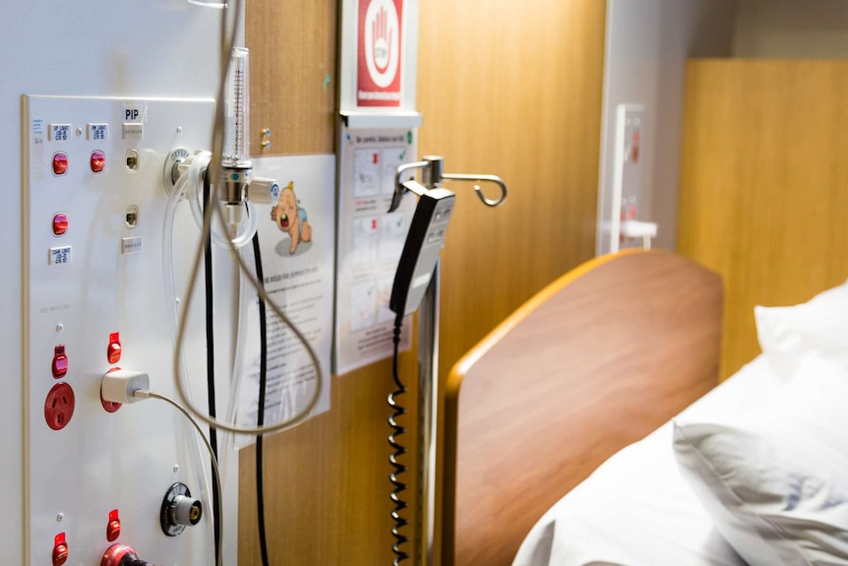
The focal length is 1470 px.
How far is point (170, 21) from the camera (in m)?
1.389
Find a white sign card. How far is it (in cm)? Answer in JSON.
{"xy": [291, 290], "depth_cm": 159.8}
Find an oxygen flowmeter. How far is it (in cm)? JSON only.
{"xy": [231, 165], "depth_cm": 138.3}
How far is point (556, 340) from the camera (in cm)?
180.6
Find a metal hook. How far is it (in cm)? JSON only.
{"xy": [438, 177], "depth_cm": 166.1}
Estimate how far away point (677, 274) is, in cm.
216.3
